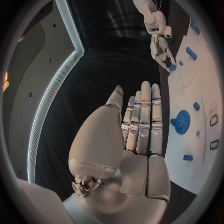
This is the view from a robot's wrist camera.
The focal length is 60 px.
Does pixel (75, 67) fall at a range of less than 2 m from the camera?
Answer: Yes
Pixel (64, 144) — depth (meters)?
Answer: Around 0.675 m.
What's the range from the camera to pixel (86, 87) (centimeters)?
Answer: About 88.0 cm.
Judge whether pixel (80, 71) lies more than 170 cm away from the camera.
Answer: No
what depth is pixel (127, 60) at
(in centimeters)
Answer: Somewhere near 92.3 cm.
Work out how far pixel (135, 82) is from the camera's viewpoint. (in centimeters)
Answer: That's 77.2 cm.
